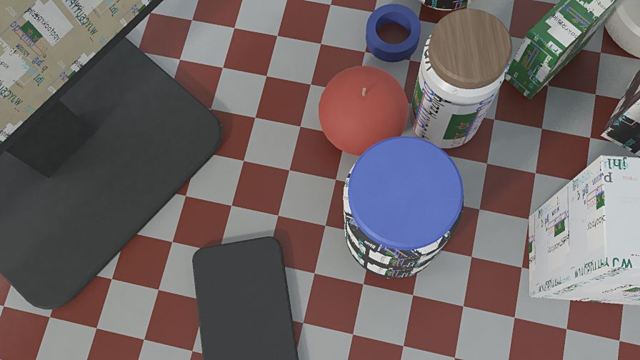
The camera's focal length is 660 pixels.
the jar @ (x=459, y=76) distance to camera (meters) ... 0.439
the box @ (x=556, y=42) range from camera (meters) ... 0.500
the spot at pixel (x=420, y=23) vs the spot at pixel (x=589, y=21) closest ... spot at pixel (x=589, y=21)
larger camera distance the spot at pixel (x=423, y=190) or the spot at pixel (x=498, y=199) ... spot at pixel (x=498, y=199)
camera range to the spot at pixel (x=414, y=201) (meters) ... 0.421
